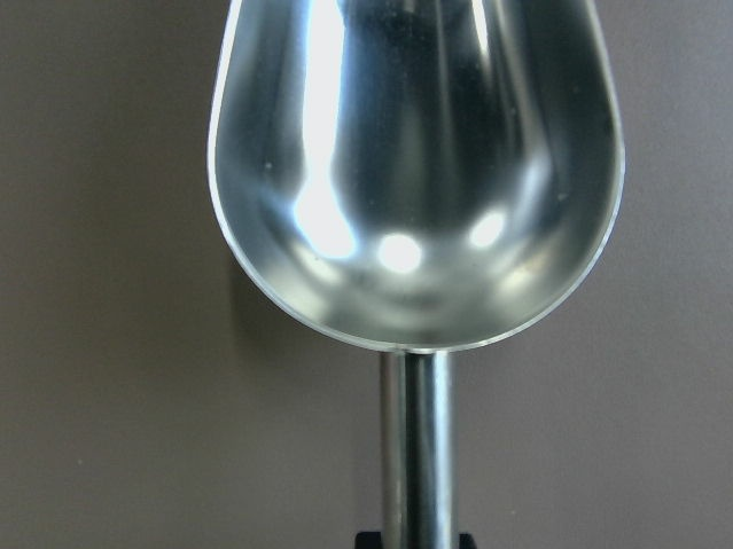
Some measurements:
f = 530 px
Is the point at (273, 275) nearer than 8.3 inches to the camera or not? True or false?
True
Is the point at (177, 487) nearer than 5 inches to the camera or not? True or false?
False
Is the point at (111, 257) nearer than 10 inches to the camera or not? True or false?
True
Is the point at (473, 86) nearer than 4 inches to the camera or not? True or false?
False
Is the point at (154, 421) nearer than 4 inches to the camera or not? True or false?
False
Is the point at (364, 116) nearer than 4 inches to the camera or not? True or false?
False
